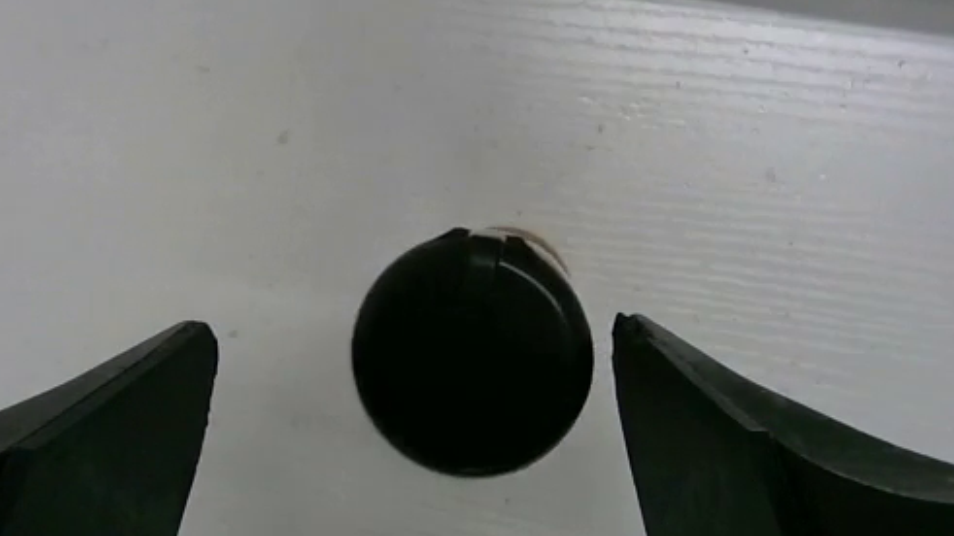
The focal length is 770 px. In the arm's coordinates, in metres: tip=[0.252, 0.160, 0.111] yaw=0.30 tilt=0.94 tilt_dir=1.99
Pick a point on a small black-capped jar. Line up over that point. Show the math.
Small black-capped jar: pixel (471, 335)
Spot straight below the gripper: (412, 333)
Offset right in the picture: about 0.014 m
Offset up in the picture: about 0.001 m
Picture right, in the arm's axes = (cos(yaw), sin(yaw)) = (cos(0.30), sin(0.30)) = (0.955, 0.296)
Picture up, in the arm's axes = (-sin(yaw), cos(yaw)) = (-0.296, 0.955)
Move = offset right * picture right + offset up * picture up = 0.014 * (0.955, 0.296) + 0.001 * (-0.296, 0.955) = (0.013, 0.005) m
New position = tip + move = (0.252, 0.160) + (0.013, 0.005) = (0.265, 0.165) m
Distance to move = sqrt(0.013^2 + 0.005^2) = 0.014 m
Lined up before the move (within 0.02 m)? 0.014 < 0.02, so yes
